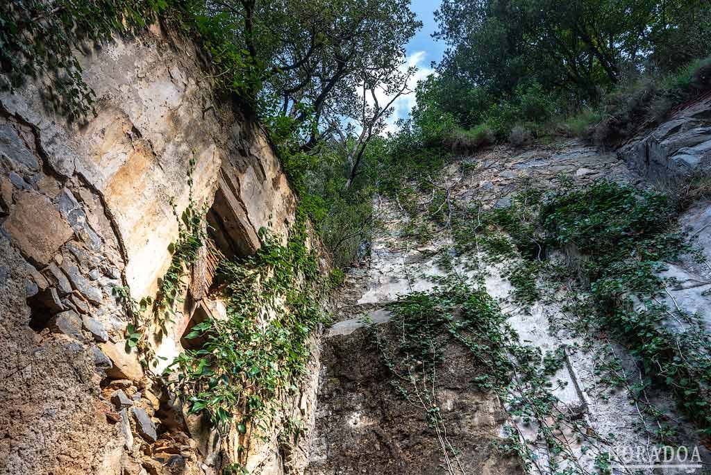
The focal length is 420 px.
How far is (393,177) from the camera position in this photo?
30.7 ft

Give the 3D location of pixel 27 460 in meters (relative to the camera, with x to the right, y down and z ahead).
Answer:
(-1.27, 0.86, 1.63)

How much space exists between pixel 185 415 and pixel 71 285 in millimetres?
1102

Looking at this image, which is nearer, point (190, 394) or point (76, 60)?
point (76, 60)

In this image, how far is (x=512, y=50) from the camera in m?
11.9

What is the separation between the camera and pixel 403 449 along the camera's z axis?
422 cm

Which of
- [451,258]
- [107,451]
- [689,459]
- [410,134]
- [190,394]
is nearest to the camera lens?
[107,451]

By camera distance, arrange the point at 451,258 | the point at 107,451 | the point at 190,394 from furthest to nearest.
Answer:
the point at 451,258, the point at 190,394, the point at 107,451

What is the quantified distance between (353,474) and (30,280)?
11.4 feet

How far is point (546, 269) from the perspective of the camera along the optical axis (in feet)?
19.4

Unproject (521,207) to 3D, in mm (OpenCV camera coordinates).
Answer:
(2860, -510, 7246)

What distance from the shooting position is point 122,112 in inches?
102

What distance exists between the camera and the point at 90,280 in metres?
2.13

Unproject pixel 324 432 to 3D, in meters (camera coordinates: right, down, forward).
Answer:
(-0.34, 2.13, 4.60)

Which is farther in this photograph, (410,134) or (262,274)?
(410,134)

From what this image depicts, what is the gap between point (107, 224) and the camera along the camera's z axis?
2318mm

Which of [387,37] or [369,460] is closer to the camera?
[369,460]

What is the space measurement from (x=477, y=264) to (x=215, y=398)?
4.58m

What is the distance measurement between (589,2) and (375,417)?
1153 centimetres

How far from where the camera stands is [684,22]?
9.18 metres

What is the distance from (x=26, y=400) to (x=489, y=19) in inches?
525

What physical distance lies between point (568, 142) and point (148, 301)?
877 cm

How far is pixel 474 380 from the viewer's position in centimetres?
469
